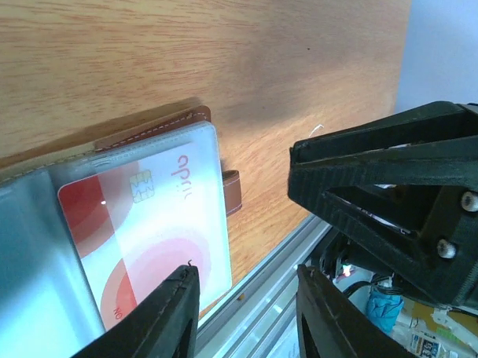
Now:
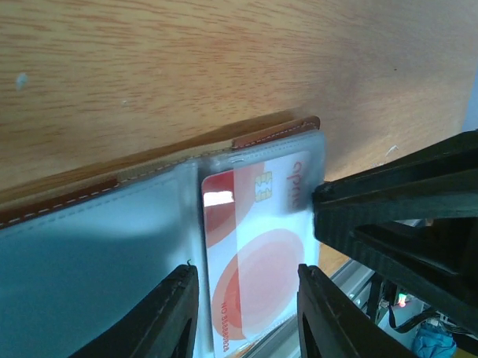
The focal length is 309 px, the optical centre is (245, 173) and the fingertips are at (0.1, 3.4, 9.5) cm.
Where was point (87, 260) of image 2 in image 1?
out of view
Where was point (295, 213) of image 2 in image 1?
[190, 208]
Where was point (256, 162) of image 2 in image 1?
[127, 162]
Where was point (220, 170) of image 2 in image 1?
[80, 177]
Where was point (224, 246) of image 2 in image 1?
[103, 253]
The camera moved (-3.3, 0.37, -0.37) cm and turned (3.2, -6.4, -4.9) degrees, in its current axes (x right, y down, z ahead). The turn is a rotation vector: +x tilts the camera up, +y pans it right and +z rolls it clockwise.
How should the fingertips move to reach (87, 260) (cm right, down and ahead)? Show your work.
In image 1: out of view, so can't triangulate
Depth ≈ 8.2 cm
Right of the camera = (x - centre x) · depth / focal length = (87 - 245) · 8.2 / 309 = -4.2 cm
Down from the camera = (y - centre y) · depth / focal length = (260 - 173) · 8.2 / 309 = 2.3 cm
From the fingertips = (right, down, depth) - fingertips = (-4.2, 2.3, 8.2) - (0.1, 3.4, 9.5) = (-4.3, -1.1, -1.3) cm
Between the fingers? maybe
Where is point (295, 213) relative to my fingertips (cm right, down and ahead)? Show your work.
In image 1: (190, 208)
Lens distortion: small
Without the rotation = (190, 208) rotated by (-3.2, 6.4, 4.9) degrees = (221, 222)
Parallax in x = 221 - 295 = -74 px
Pixels from centre = 221 - 245 = -24 px
Depth = (focal length · move right - pixels from centre · move ahead) / parallax = (309 · (-3.3) - (-24) · (-0.37)) / (-74) = (-1019.7 - 8.88) / (-74) = -1028.58 / (-74) = 13.9 cm
Right of the camera = (x - centre x) · depth / focal length = (295 - 245) · 13.9 / 309 = 2.2 cm
Down from the camera = (y - centre y) · depth / focal length = (213 - 173) · 13.9 / 309 = 1.8 cm
From the fingertips = (right, down, depth) - fingertips = (2.2, 1.8, 13.9) - (0.1, 3.4, 9.5) = (2.1, -1.6, 4.4) cm
Between the fingers? no
